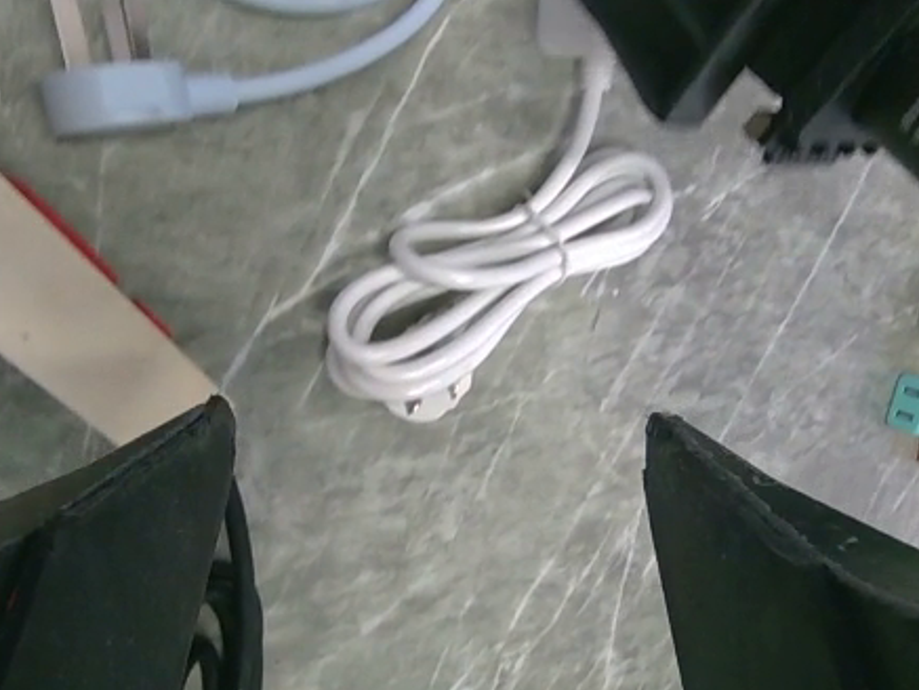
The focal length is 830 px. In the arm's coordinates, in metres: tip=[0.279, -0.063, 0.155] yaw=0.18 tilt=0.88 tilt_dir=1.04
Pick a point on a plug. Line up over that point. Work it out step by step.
Plug: pixel (125, 93)
Spot straight below the gripper: (168, 291)
Offset right in the picture ≈ -0.019 m
Offset up in the picture ≈ 0.059 m
Picture right, in the arm's axes = (cos(yaw), sin(yaw)) = (cos(0.18), sin(0.18)) = (0.984, 0.179)
Picture up, in the arm's axes = (-sin(yaw), cos(yaw)) = (-0.179, 0.984)
Move = offset right · picture right + offset up · picture up = -0.019 · (0.984, 0.179) + 0.059 · (-0.179, 0.984) = (-0.029, 0.055) m
New position = tip + move = (0.279, -0.063) + (-0.029, 0.055) = (0.250, -0.008) m
Distance to move = √((-0.029)² + 0.055²) = 0.062 m
Already lined up (within 0.02 m)? 0.062 ≥ 0.02, so no
